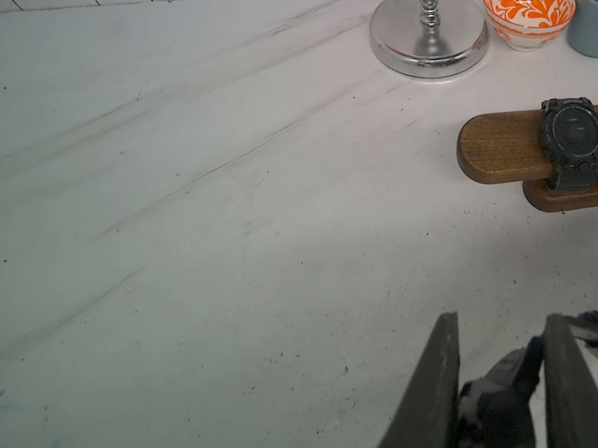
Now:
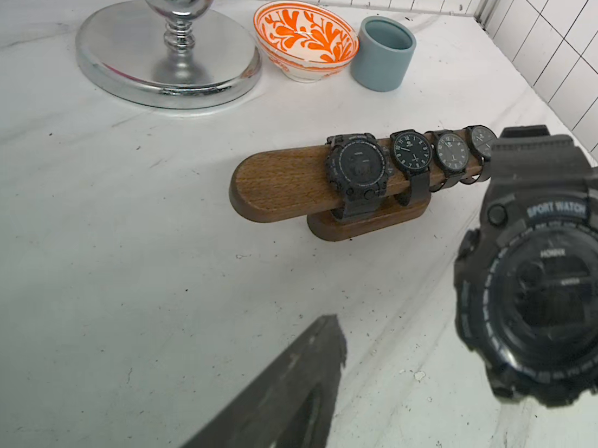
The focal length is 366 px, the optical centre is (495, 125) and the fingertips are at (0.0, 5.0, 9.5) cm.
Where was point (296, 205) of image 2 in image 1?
[511, 170]
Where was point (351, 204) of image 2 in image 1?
[563, 175]
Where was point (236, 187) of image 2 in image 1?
[461, 146]
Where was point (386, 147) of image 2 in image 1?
out of view
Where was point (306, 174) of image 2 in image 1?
[521, 139]
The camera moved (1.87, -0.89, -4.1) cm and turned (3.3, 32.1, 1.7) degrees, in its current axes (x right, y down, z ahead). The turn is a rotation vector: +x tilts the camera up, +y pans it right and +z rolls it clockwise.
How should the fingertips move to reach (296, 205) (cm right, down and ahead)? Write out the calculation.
Match in image 1: (511, 170)
Lens distortion: small
With the camera's turn undone = (511, 170) rotated by (-3.3, -32.1, -1.7) degrees = (288, 203)
Shift in x = 288 - 296 = -8 px, too small to triangulate
Depth ~ 27.3 cm
Right of the camera ~ -14.9 cm
Down from the camera ~ 5.7 cm
Offset = (right, down, depth) - fingertips = (-14.9, 5.7, 27.3) - (0.0, 5.0, 9.5) = (-14.9, 0.7, 17.8) cm
If I closed now, would that point be between the fingertips? no
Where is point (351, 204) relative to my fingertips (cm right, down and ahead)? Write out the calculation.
Match in image 1: (563, 175)
Lens distortion: small
With the camera's turn undone = (563, 175) rotated by (-3.3, -32.1, -1.7) degrees = (352, 202)
Shift in y = 202 - 204 = -2 px, too small to triangulate
Depth ~ 29.6 cm
Right of the camera ~ -11.8 cm
Down from the camera ~ 6.0 cm
Offset = (right, down, depth) - fingertips = (-11.8, 6.0, 29.6) - (0.0, 5.0, 9.5) = (-11.8, 1.0, 20.1) cm
If I closed now, would that point be between the fingertips? no
